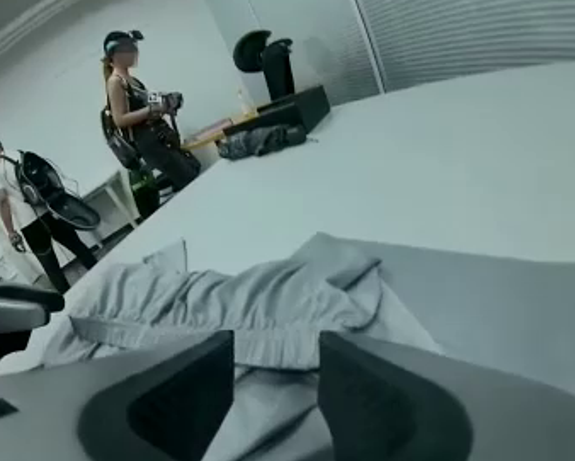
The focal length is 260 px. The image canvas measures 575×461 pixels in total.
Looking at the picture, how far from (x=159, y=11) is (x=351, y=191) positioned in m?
3.121

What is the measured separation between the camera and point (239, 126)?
2.063 ft

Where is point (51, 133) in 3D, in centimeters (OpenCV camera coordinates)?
(-250.5, -96.1, 200.0)

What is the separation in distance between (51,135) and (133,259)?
2935 mm

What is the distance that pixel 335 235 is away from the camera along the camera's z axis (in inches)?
9.89

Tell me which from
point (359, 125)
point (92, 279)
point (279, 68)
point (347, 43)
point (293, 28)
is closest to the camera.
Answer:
point (92, 279)

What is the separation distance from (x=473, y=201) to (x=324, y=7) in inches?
53.85

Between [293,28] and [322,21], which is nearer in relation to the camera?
[322,21]

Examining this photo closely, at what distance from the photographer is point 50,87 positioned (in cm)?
181.5

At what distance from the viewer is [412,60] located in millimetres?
856

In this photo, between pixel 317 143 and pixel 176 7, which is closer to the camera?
pixel 317 143

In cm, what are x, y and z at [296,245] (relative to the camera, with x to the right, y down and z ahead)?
(1.0, 1.6, 26.3)

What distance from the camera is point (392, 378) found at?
0.072m

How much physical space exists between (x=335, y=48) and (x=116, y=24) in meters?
2.433

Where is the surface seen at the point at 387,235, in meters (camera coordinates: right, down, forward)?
(0.088, 0.006, 0.221)

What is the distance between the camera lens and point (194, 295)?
23.0 cm

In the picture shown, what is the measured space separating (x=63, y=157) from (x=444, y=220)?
328.3 centimetres

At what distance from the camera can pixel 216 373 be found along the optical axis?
3.75 inches

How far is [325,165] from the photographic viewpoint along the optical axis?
39.5 cm

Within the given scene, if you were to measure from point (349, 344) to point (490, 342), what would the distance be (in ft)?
0.306

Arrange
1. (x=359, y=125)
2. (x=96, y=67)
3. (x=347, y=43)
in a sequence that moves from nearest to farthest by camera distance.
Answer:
(x=359, y=125)
(x=347, y=43)
(x=96, y=67)

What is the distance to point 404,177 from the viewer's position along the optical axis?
280mm

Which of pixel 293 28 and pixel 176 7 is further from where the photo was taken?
pixel 176 7
